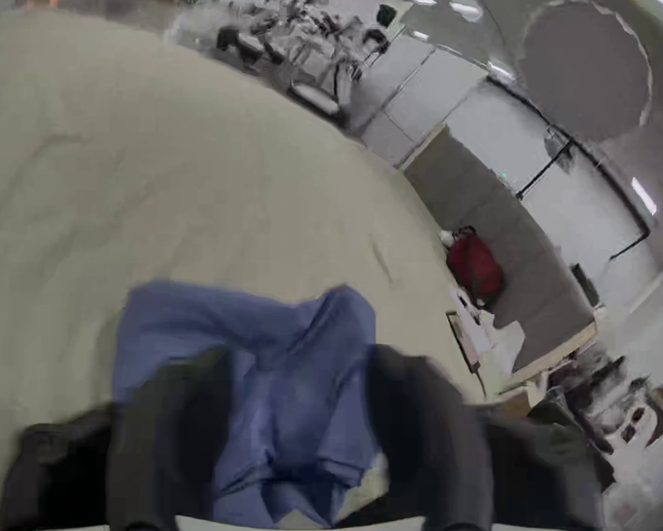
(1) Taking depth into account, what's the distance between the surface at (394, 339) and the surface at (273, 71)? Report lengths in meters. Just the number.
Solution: 4.221
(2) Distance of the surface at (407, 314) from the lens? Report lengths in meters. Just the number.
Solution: 0.460
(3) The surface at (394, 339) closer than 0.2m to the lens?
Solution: no
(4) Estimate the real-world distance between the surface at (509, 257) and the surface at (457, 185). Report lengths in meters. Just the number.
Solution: 0.409
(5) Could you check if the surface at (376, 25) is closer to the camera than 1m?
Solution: no
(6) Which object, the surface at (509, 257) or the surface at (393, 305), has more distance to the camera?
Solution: surface at (509, 257)
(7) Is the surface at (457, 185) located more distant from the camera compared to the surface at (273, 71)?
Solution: no
